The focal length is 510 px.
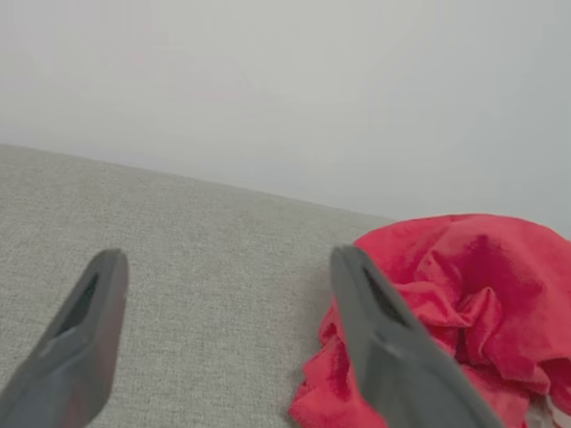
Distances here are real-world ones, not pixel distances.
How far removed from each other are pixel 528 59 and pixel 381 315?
26.59 inches

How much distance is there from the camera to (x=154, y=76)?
592 millimetres

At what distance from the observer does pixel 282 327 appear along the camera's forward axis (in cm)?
32.8

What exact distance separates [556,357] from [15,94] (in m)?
0.590

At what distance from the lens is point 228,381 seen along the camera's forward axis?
0.925 ft

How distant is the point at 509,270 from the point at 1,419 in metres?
0.274

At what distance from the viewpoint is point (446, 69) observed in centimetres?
64.8

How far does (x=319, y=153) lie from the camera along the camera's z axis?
67.9 centimetres

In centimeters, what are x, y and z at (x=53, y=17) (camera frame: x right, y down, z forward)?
(-26.0, -22.2, 53.9)

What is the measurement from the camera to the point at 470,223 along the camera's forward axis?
1.021 ft

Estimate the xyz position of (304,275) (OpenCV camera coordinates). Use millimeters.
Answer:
(14, 46, 384)

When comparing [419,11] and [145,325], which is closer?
[145,325]

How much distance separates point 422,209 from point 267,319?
46.9 centimetres

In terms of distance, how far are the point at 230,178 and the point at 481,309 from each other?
17.14 inches

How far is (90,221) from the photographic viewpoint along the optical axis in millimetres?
377

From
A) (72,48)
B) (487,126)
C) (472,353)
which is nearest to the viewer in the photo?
(472,353)

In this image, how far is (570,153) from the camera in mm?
741

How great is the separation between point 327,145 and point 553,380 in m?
0.434

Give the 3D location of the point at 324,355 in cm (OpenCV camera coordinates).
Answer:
(2.1, 7.7, 28.6)

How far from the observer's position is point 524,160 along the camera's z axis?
73.5 centimetres

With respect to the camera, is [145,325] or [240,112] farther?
[240,112]

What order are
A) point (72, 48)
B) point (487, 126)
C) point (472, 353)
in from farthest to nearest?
point (487, 126), point (72, 48), point (472, 353)
